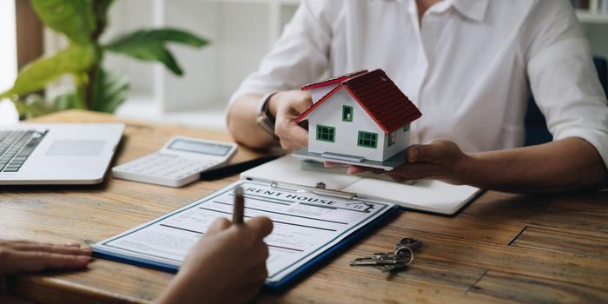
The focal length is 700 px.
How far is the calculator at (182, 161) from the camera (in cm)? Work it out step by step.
Edge pixels: (112, 175), (237, 146)
True size: about 24.5 cm
Size in pixels = sqrt((237 - 112)^2 + (175 - 146)^2) = 128 px
Distance from the camera = focal length * true size / size in pixels = 700 * 24.5 / 128 = 134.0 cm
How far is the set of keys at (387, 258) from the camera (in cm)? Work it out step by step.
Edge pixels: (352, 266), (416, 238)
True size: about 9.0 cm
Size in pixels = sqrt((416 - 352)^2 + (266 - 238)^2) = 70 px
Distance from the camera = focal length * true size / size in pixels = 700 * 9.0 / 70 = 90.0 cm
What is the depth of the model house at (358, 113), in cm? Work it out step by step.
Edge pixels: (298, 117), (421, 116)
True size: about 19.0 cm
Size in pixels = sqrt((421 - 298)^2 + (117 - 116)^2) = 123 px
Distance from the camera = focal length * true size / size in pixels = 700 * 19.0 / 123 = 108.1 cm
